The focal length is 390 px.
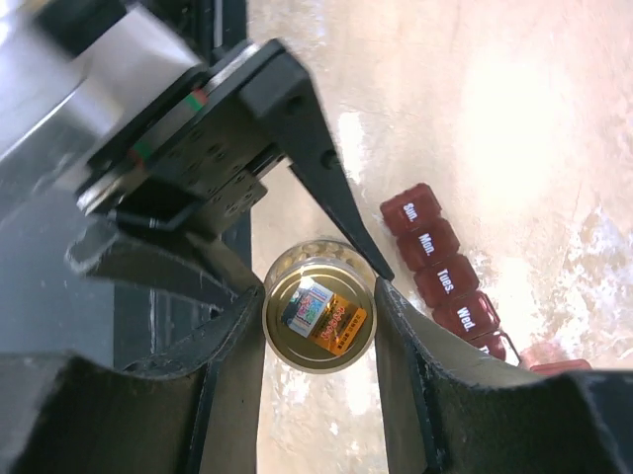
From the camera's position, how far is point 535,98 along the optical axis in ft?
0.926

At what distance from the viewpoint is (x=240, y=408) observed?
0.096 meters

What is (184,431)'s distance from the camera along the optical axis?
60mm

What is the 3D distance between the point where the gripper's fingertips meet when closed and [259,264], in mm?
202

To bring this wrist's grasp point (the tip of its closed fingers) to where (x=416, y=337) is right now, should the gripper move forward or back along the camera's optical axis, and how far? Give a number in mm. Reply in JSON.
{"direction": "back", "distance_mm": 60}

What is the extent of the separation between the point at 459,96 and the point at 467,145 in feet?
0.132

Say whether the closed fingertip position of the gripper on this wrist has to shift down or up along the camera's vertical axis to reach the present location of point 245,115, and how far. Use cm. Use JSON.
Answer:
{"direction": "up", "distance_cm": 6.3}

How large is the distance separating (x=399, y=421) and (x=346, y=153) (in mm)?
259

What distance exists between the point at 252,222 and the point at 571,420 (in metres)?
0.328

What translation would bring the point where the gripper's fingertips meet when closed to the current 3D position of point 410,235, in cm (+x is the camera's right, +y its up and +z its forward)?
(6.4, 2.3, 13.2)

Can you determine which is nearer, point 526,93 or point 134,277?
point 134,277

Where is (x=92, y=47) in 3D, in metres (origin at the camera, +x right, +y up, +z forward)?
(-0.059, 0.049, 0.097)

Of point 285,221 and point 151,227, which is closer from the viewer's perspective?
point 151,227

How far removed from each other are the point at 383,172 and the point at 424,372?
0.257 m

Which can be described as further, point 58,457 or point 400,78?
point 400,78

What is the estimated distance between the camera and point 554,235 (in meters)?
0.271

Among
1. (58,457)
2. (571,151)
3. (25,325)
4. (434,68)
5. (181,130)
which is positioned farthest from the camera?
(25,325)

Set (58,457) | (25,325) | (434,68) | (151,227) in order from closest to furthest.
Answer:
(58,457) < (151,227) < (434,68) < (25,325)

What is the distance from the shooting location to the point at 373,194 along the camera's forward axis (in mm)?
316

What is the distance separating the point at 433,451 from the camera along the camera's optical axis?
0.070 metres

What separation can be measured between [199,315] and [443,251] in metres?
0.223

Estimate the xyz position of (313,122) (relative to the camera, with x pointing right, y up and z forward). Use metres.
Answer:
(-0.004, 0.042, 0.135)

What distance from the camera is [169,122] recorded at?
0.397ft

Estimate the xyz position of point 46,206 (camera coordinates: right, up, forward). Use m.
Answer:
(-0.306, 0.040, 0.424)

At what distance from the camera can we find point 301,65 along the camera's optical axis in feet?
0.388

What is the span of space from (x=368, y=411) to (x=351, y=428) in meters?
0.020

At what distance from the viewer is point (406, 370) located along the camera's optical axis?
88 millimetres
